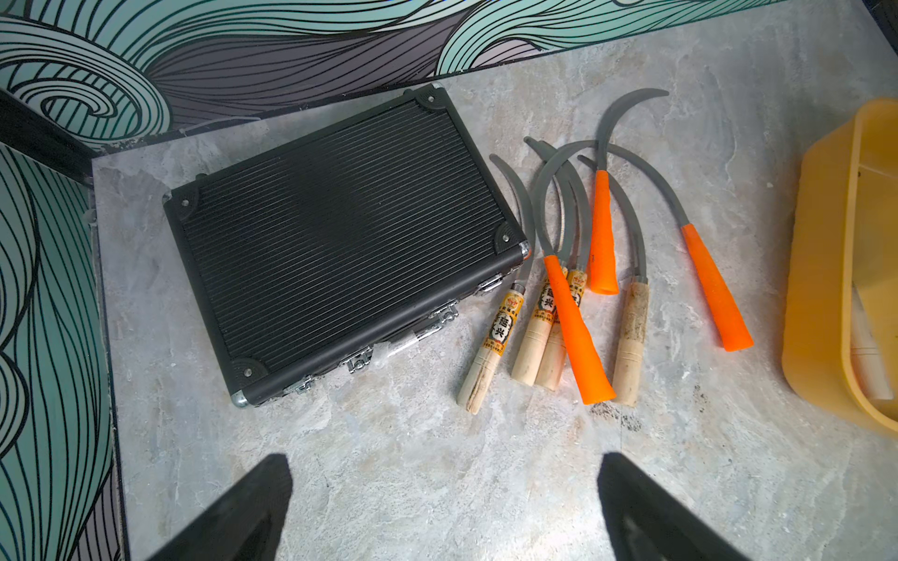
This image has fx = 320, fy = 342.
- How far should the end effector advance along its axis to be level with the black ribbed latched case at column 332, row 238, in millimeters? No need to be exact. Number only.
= 220
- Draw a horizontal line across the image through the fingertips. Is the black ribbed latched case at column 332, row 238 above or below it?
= above
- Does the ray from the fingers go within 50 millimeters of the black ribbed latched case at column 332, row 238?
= no
